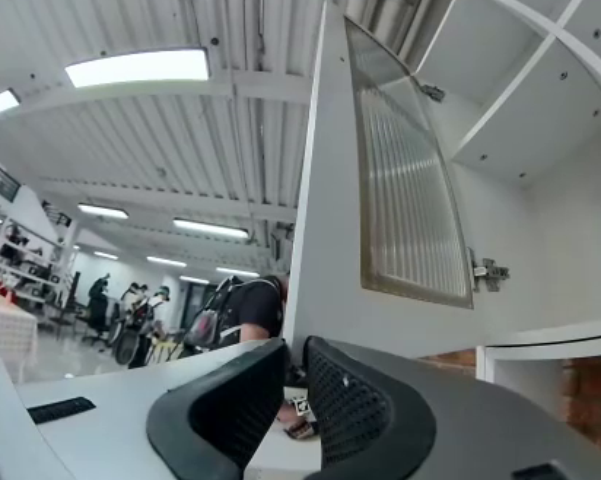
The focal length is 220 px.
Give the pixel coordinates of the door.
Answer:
(404, 177)

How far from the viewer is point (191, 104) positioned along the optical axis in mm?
1625

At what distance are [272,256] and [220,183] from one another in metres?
1.884

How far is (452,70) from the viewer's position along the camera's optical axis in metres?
0.404

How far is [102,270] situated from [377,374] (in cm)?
568.9

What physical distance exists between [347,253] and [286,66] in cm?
174.1

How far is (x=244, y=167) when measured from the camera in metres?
2.409

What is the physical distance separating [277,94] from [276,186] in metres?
1.405

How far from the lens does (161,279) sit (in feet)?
13.053

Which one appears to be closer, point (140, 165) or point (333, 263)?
point (333, 263)

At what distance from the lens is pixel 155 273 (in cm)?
397.9

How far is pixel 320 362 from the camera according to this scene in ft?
0.307

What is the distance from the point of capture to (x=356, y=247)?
0.141 m

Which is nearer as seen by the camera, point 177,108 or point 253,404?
point 253,404

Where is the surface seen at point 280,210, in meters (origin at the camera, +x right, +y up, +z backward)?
(-0.285, 0.425, -3.156)

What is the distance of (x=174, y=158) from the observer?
231.0 centimetres

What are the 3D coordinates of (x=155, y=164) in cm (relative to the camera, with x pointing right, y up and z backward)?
(-188.2, 97.7, -242.2)

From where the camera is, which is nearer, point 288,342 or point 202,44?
point 288,342
